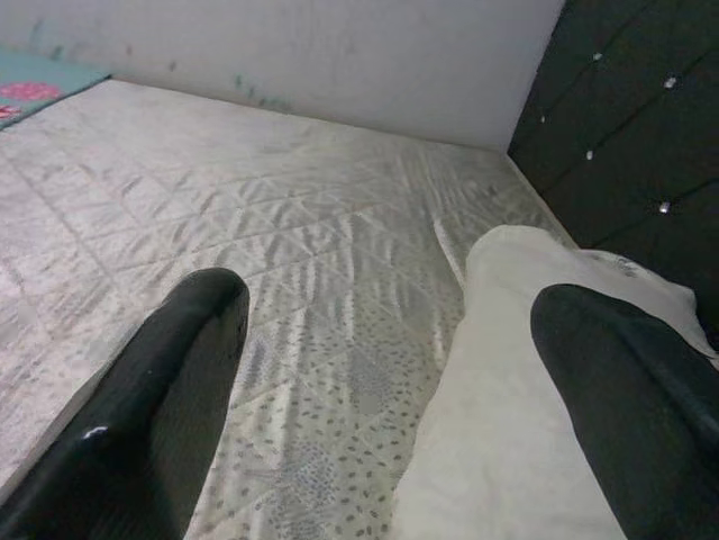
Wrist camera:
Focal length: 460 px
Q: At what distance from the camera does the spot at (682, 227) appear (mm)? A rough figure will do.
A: 736 millimeters
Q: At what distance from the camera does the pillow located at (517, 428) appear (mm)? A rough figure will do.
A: 392 millimeters
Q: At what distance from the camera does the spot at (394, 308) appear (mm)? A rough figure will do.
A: 701 millimeters
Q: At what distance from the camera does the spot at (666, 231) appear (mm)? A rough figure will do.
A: 766 millimeters
